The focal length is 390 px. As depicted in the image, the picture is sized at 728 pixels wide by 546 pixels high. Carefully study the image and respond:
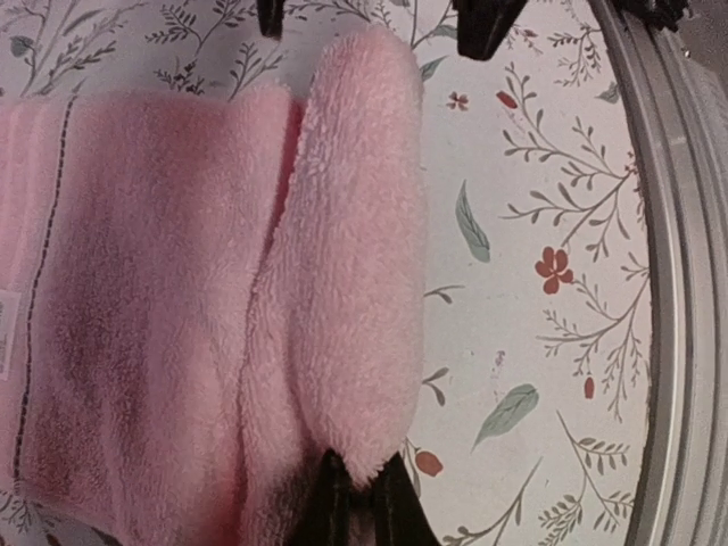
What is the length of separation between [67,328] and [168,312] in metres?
0.040

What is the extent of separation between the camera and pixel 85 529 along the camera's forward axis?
0.093m

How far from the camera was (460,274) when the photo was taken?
133 millimetres

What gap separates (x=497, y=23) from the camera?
0.080m

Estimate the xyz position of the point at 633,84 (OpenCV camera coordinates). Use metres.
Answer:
(0.165, -0.111, 0.177)

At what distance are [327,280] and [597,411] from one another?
121 mm

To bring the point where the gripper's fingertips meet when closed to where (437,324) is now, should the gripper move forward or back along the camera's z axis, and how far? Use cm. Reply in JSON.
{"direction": "forward", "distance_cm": 3.4}

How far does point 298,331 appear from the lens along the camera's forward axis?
86 millimetres

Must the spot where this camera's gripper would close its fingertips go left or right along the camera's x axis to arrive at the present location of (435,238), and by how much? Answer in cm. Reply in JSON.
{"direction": "right", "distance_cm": 2.6}

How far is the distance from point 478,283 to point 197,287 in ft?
0.304

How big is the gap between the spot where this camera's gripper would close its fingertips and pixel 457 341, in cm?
5.4

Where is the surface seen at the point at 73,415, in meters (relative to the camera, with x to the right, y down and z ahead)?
(-0.087, 0.045, 0.090)

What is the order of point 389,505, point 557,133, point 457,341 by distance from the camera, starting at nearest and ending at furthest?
point 389,505 → point 457,341 → point 557,133

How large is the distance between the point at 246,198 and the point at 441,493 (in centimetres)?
11.2

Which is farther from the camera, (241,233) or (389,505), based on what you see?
(241,233)

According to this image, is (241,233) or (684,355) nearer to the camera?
(241,233)

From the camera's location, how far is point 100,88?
0.447 ft

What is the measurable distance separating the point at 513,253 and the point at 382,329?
0.078m

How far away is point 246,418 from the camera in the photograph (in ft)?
0.281

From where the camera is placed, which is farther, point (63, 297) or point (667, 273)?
point (667, 273)

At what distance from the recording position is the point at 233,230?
99mm

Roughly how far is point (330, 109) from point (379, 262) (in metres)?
0.041

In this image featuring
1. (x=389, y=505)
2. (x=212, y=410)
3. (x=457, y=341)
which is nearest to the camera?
(x=389, y=505)

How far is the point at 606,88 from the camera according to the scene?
17.1cm

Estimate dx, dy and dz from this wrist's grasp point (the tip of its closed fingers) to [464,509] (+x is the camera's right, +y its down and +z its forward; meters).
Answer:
(0.036, 0.032, 0.020)

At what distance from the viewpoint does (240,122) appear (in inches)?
4.21

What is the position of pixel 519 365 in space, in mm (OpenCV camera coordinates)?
(57, 35, 128)
